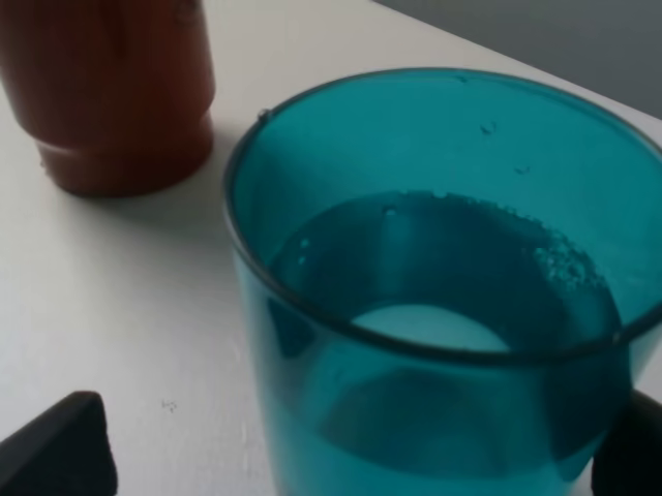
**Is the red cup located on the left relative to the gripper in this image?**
Yes

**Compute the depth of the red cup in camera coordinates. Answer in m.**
Approx. 0.217 meters

